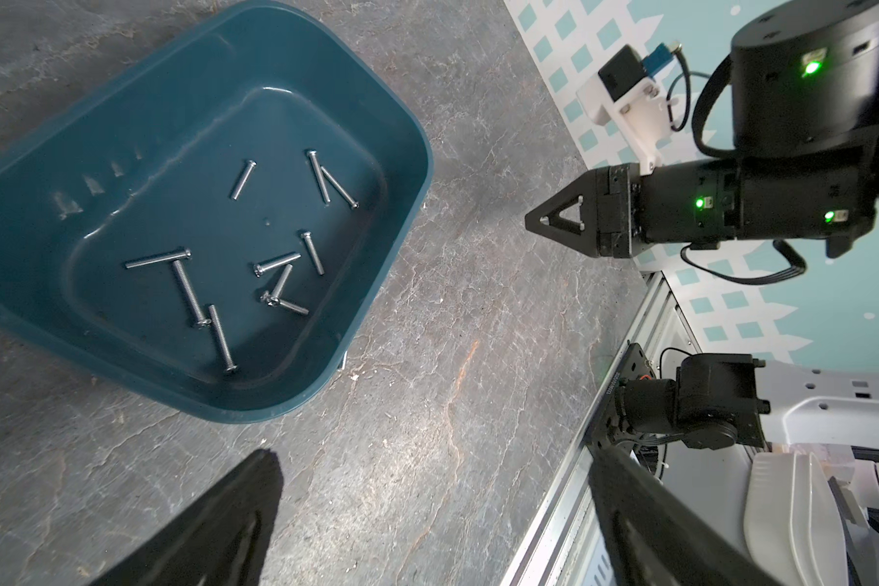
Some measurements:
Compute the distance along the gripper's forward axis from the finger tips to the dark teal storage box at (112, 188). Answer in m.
Close to 0.132m.
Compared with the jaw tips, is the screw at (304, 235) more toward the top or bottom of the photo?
The screw at (304, 235) is nearer the top of the photo than the jaw tips.
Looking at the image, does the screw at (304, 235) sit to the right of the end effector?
no
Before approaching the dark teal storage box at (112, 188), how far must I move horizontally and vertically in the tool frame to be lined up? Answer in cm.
Move the gripper 18.6cm left and 4.9cm up.
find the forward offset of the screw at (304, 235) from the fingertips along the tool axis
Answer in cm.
About 18.1cm, forward only.
